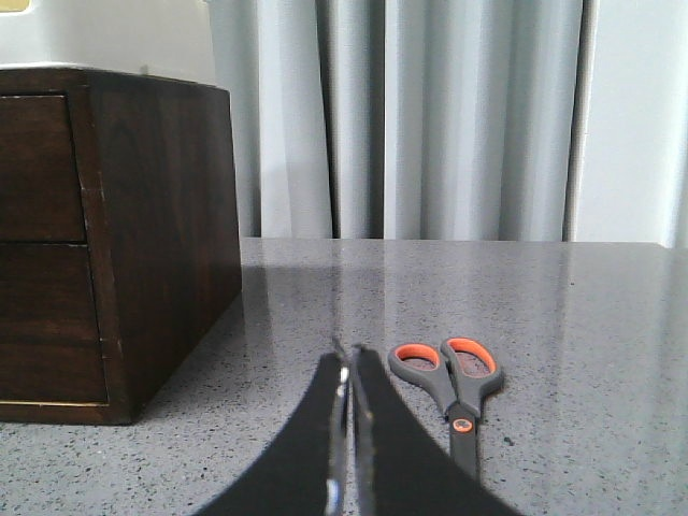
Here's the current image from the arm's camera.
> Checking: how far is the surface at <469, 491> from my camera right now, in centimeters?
6.6 cm, roughly.
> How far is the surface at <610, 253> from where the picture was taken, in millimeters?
673 mm.
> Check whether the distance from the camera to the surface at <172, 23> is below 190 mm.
Nope
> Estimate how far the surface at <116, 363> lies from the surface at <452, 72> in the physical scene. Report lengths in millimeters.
approx 569 mm
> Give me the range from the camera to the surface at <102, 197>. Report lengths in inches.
That's 11.2 in.
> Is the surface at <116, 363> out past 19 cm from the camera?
Yep
